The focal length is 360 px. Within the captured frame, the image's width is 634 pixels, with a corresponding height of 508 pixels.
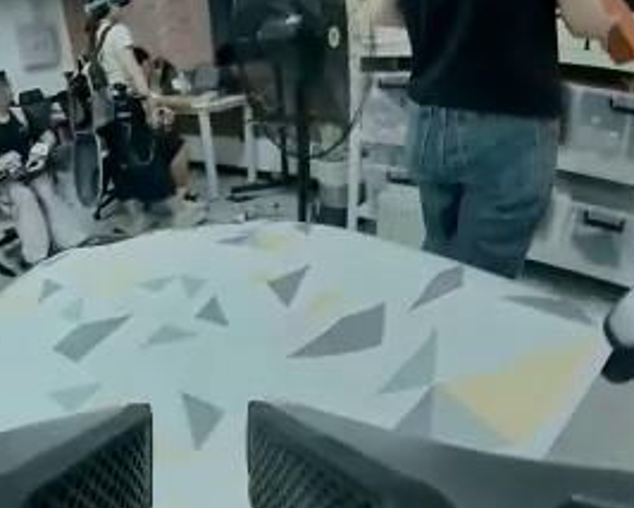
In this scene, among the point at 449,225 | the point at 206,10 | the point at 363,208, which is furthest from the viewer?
the point at 206,10

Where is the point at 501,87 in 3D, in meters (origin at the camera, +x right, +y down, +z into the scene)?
(0.350, -0.287, 0.629)

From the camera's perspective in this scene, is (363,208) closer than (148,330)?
No

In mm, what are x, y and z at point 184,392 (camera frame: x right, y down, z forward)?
(-140, 160, 379)

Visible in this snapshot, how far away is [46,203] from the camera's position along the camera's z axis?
164.1cm

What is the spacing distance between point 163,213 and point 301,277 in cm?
211.3

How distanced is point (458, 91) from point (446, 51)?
0.256ft

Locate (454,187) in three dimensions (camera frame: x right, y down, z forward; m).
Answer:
(0.304, -0.140, 0.814)

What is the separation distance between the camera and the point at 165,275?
0.58 m

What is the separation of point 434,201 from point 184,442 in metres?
0.74

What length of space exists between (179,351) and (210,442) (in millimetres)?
143

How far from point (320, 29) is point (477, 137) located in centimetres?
70.3

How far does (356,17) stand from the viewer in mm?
1631

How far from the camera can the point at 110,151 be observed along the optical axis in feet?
6.25

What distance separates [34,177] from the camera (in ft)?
5.22

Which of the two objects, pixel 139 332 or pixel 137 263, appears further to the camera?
pixel 137 263

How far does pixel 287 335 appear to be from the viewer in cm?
47.1

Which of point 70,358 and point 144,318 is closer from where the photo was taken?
point 70,358

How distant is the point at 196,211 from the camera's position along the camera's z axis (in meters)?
2.45

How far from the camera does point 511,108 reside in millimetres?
642

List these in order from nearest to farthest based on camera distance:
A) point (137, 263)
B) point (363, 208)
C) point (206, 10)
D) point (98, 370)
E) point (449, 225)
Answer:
1. point (98, 370)
2. point (137, 263)
3. point (449, 225)
4. point (363, 208)
5. point (206, 10)

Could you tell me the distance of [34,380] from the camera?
35.8cm

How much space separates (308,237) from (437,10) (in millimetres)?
488
